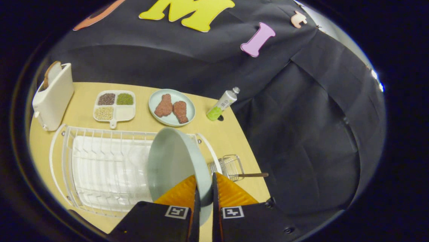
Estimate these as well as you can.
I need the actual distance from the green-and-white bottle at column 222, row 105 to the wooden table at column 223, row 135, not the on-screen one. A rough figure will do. ~17 centimeters
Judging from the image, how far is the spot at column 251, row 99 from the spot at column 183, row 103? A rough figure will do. ~74 centimeters
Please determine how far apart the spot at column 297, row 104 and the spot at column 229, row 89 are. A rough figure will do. ~55 centimeters
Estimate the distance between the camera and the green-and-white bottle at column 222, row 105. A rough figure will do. ~53 centimeters
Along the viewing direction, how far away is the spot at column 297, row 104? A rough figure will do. ~78 centimeters
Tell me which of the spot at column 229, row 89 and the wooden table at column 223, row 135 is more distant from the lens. the spot at column 229, row 89
